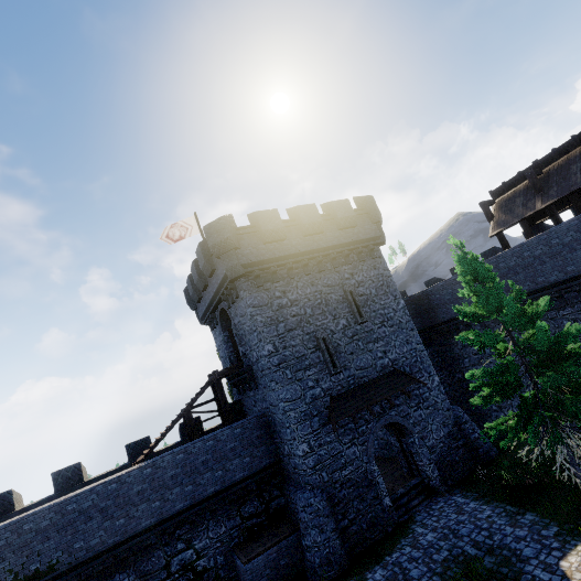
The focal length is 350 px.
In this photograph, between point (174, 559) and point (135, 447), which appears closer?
point (174, 559)

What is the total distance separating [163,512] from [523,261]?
867 inches

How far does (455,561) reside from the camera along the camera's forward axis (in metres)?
13.0

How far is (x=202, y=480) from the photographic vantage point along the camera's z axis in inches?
696

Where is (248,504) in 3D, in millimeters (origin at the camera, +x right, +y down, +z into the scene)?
(-2133, 10974, 18514)

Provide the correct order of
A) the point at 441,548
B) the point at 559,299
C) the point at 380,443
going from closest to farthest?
the point at 441,548, the point at 559,299, the point at 380,443

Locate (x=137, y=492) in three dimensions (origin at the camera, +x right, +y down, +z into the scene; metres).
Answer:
(-7.00, 9.23, 16.59)

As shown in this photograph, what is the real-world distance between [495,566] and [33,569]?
1741 centimetres

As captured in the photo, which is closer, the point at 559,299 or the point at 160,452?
the point at 559,299

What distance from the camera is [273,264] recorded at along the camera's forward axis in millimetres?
19082

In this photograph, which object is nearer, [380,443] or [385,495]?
[385,495]

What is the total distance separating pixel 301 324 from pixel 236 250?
5.21m

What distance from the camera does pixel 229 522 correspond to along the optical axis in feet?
59.0

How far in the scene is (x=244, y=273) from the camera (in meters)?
18.3

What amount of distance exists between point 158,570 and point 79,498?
480cm

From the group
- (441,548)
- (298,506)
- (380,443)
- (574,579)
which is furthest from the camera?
(380,443)

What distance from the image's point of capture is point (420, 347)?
70.1 feet

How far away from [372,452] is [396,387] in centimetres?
355

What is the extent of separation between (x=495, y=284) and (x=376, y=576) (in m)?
11.8

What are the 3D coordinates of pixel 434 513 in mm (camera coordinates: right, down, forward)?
(6719, 10326, 16555)

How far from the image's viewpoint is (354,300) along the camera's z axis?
67.8ft

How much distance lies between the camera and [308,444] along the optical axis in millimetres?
16996

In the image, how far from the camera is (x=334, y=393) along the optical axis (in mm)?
18358
